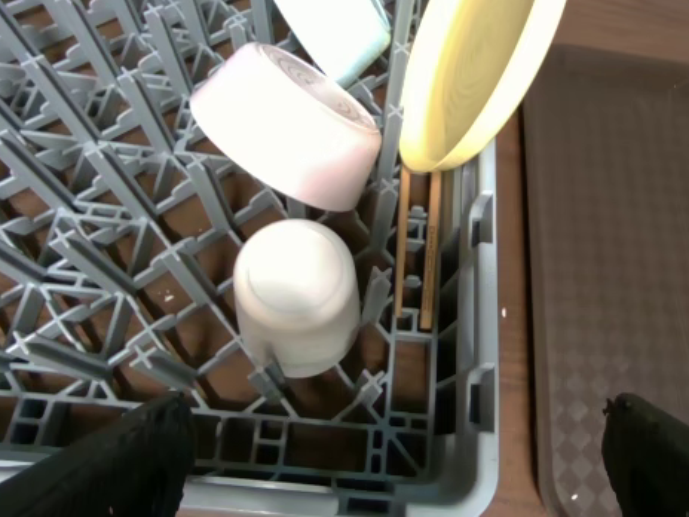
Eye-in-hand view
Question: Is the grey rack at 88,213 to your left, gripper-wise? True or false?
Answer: true

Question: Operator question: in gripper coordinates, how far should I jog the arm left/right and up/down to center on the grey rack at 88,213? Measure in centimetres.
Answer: left by 20.6, down by 4.8

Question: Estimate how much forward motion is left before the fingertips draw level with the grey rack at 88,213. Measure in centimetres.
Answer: 22.9

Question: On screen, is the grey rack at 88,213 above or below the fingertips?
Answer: above

